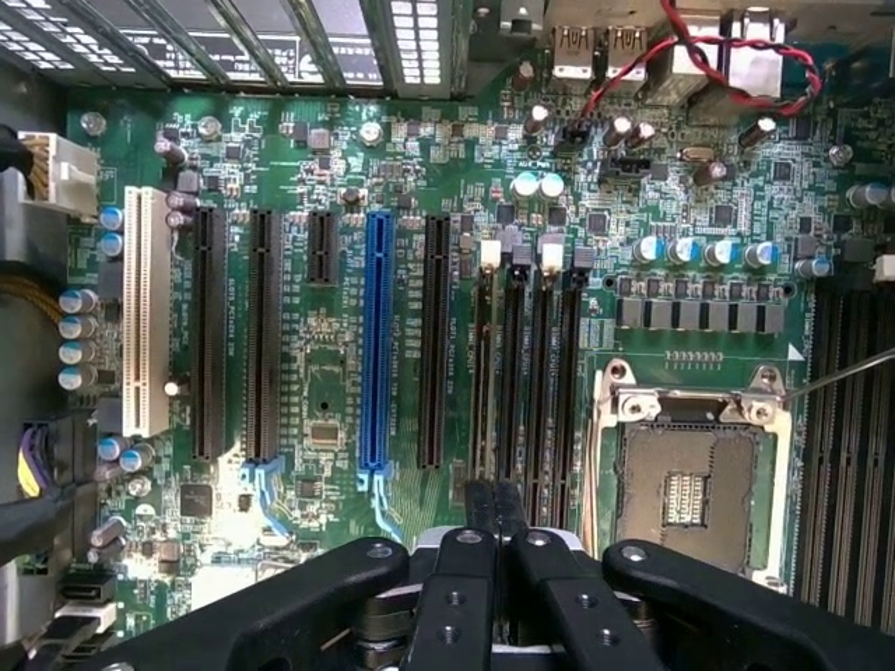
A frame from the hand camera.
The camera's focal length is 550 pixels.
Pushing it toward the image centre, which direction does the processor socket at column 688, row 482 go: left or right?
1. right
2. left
2. left

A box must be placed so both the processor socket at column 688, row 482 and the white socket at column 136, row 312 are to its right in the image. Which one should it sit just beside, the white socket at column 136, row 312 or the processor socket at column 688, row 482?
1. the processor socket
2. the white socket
2. the white socket

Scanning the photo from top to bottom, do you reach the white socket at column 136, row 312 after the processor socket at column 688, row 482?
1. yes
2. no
2. no

